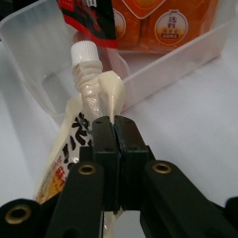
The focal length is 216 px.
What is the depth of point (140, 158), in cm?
7.8
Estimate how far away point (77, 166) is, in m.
0.073
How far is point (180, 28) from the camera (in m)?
0.236
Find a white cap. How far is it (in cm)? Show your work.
Position in the image: (83, 51)
Endpoints: (72, 55), (96, 48)
Size in the image = sqrt((96 - 72)^2 + (55 - 48)^2) = 25 px
Actual size: about 2.0 cm
Distance = focal length * actual size / size in the image = 216 * 2.0 / 25 = 17.3 cm
